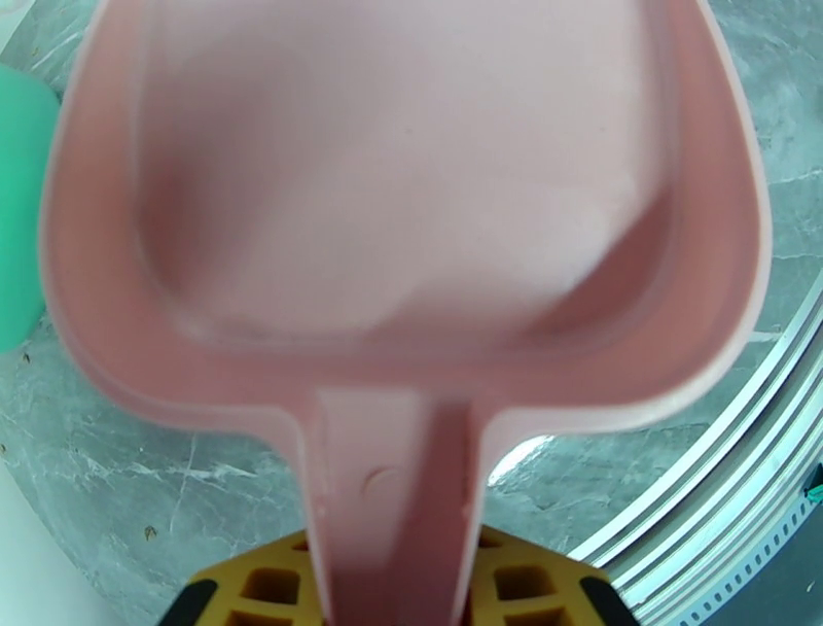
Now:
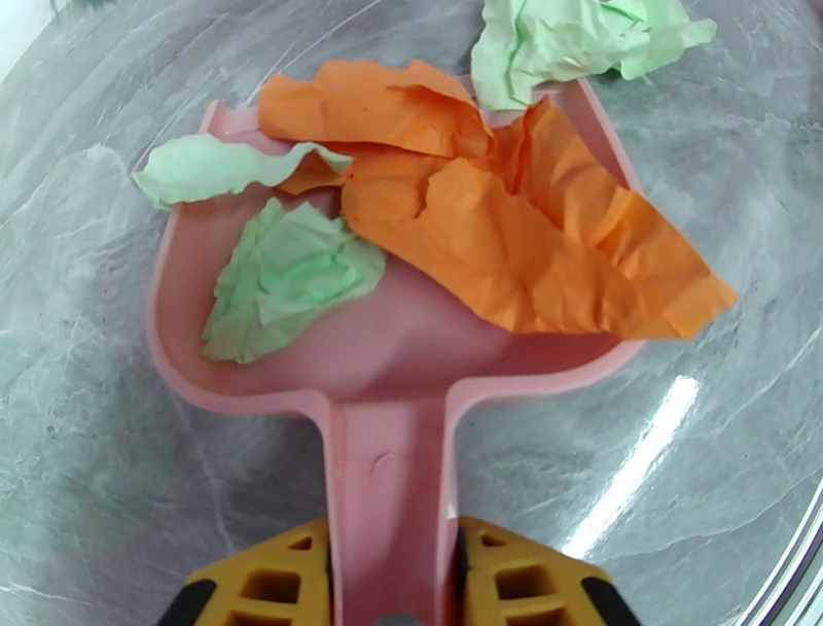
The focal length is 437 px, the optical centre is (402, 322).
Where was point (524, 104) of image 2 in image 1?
out of view
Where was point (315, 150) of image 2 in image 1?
out of view
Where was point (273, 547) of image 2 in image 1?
on the gripper
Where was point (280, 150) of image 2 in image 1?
out of view
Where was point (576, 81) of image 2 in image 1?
out of view
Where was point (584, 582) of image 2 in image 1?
on the gripper
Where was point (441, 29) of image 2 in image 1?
out of view
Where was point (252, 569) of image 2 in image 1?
on the gripper
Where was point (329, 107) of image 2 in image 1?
out of view
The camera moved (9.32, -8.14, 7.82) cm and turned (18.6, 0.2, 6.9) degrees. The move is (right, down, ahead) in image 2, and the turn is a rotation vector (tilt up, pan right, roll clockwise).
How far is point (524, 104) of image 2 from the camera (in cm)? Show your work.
Match in image 1: out of view, so can't triangulate
Depth by eye ≈ 13.3 cm
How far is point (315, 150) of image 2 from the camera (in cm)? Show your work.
Match in image 1: out of view, so can't triangulate
Depth by eye ≈ 12.6 cm
